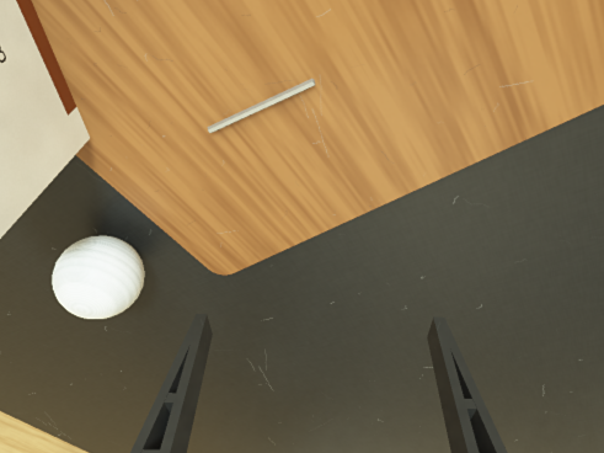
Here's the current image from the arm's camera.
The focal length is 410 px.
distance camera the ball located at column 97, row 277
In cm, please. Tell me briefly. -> That's 26.2 centimetres.
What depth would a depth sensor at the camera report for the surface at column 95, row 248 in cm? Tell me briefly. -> Depth: 26.9 centimetres.
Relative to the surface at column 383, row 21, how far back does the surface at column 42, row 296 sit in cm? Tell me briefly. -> By about 16.1 centimetres.
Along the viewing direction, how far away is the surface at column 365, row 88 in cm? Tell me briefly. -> I'd say 21.4 centimetres.
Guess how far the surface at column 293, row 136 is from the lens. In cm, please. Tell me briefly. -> I'd say 23.5 centimetres.
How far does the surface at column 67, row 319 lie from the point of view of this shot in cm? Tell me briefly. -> Somewhere near 37.4 centimetres.
